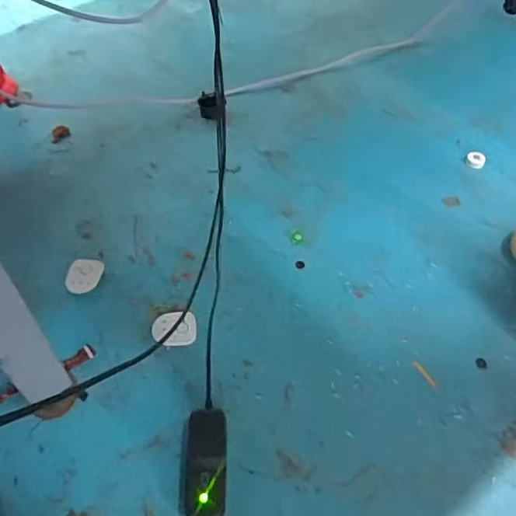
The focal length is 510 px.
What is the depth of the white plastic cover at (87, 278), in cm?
73.7
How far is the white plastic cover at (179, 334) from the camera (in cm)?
69.1
